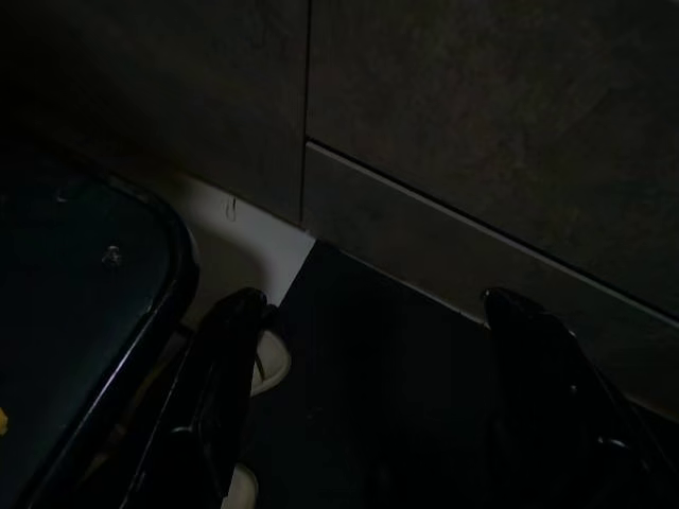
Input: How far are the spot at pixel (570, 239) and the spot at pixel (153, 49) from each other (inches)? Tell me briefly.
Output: Approximately 16.9 inches.
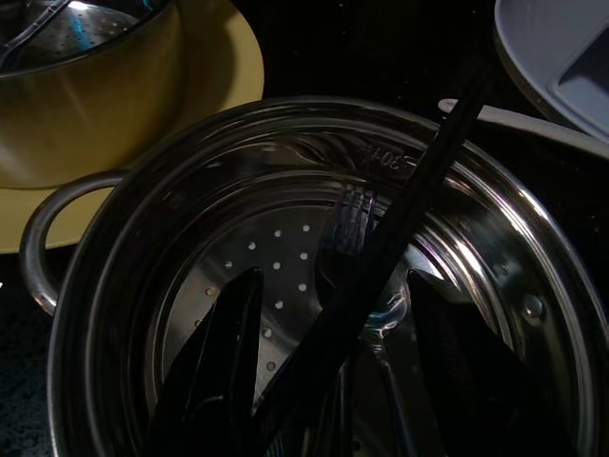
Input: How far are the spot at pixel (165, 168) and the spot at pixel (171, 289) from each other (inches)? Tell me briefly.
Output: Approximately 2.1 inches.
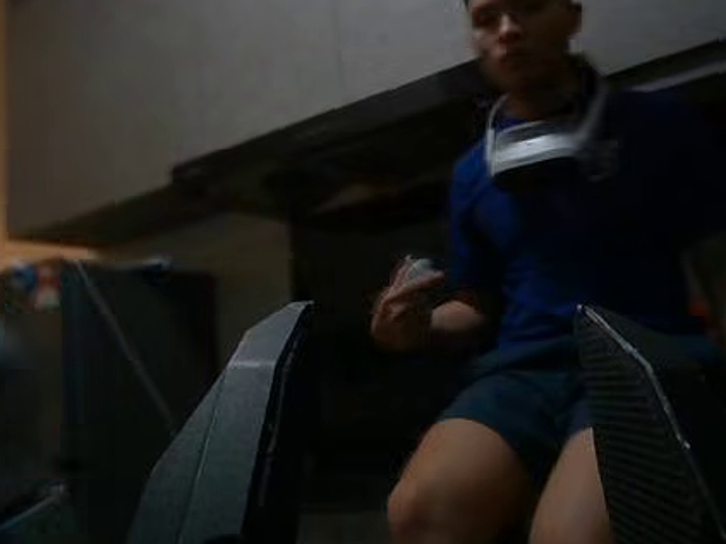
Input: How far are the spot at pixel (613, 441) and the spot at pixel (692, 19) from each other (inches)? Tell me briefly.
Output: Approximately 44.0 inches.
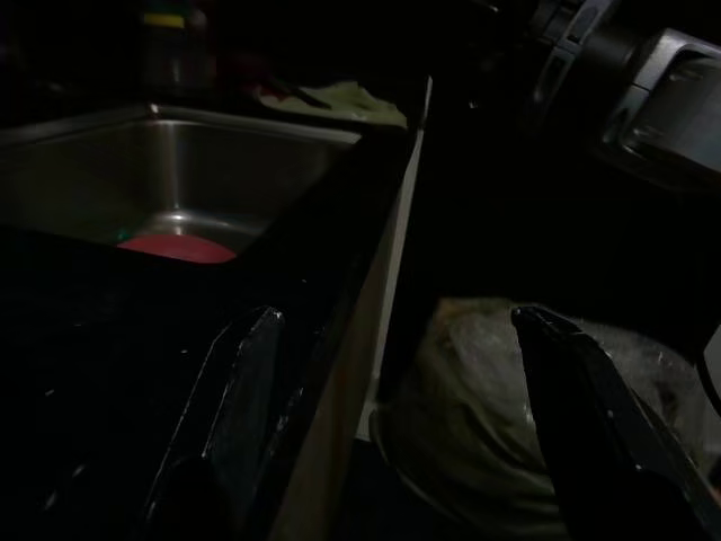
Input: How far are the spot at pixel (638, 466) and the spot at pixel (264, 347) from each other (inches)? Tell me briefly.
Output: Approximately 2.6 inches.
